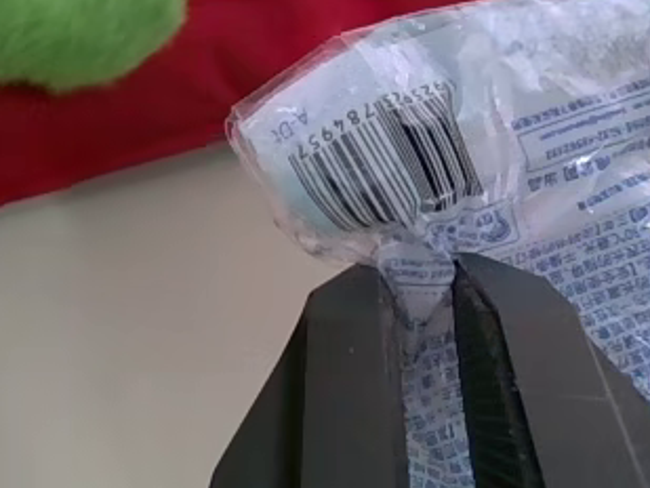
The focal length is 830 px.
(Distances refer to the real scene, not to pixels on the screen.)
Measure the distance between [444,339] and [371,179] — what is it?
0.023 m

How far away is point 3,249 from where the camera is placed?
0.464 feet

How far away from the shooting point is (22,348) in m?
0.139

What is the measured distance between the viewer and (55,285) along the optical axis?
14.6cm

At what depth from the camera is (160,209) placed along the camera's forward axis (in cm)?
16.6

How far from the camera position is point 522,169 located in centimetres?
11.3

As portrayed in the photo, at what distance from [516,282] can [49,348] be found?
0.280 feet

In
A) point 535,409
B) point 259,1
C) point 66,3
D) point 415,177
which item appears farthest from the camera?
point 259,1

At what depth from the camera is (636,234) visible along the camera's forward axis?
119 millimetres

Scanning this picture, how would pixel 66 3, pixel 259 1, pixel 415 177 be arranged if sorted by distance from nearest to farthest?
pixel 415 177
pixel 66 3
pixel 259 1

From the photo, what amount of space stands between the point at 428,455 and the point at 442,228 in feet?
0.095

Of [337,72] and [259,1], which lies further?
[259,1]

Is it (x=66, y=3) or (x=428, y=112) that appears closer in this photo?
(x=428, y=112)

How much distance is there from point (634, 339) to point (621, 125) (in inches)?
1.23

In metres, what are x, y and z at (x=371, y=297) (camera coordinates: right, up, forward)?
(0.005, -0.006, 0.087)

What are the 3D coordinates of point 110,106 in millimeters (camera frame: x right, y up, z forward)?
(-41, 26, 157)

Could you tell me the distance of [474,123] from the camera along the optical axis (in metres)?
0.109

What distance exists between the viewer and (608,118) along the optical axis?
4.67 inches

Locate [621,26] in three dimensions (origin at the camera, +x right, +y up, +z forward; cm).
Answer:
(4.4, 3.3, 12.1)

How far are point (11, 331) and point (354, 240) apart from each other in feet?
0.216

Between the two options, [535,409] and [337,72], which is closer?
[535,409]

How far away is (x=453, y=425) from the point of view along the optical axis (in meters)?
0.107
